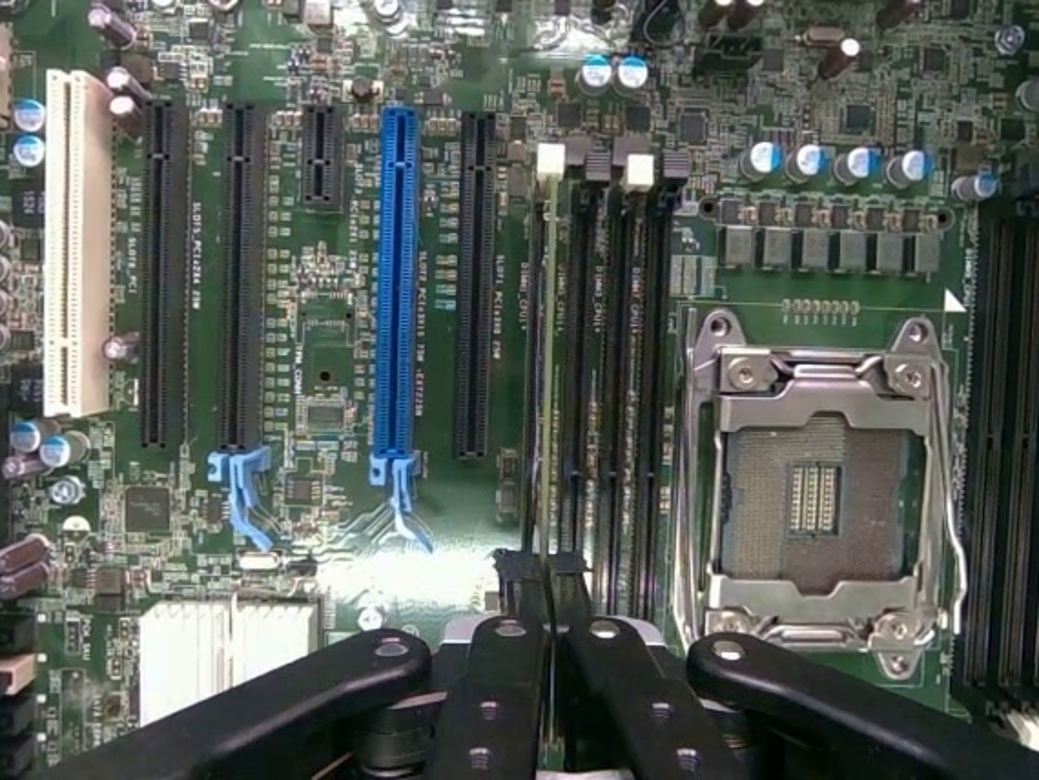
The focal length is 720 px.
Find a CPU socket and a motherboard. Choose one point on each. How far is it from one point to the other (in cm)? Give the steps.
CPU socket: at (815, 534), depth ≈ 19.9 cm
Motherboard: at (378, 274), depth ≈ 19.0 cm
Gap in the image plane ≈ 13.9 cm
Depth gap = 19.9 − 19.0 = 0.9 cm
Total distance = √(gap in the image plane² + depth gap²) = √(13.9² + 0.9²) = 13.9 cm
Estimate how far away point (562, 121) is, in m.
0.194
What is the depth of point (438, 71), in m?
0.193
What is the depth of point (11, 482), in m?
0.191
